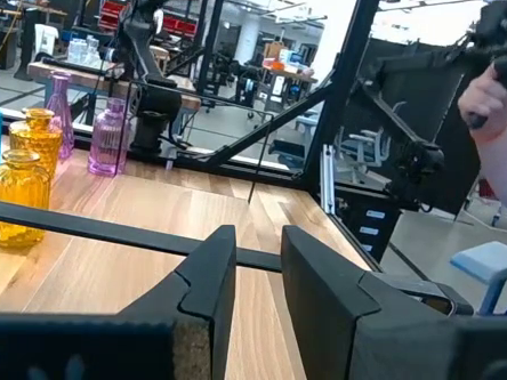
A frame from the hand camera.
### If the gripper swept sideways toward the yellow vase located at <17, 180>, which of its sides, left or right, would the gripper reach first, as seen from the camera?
right

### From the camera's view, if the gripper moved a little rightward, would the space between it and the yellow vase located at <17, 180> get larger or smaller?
larger

